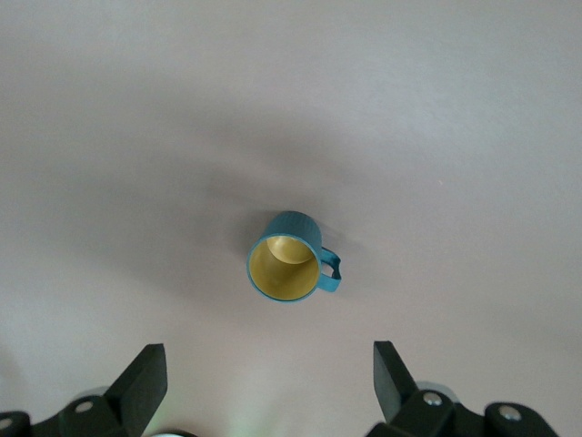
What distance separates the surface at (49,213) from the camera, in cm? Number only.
49.8
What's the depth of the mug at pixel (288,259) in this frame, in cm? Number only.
46.6
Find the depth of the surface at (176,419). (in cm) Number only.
59.0
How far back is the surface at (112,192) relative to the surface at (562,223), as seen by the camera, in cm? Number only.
6.3
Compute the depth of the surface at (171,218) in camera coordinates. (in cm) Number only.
47.7
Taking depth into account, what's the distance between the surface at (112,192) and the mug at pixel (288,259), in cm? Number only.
25.6
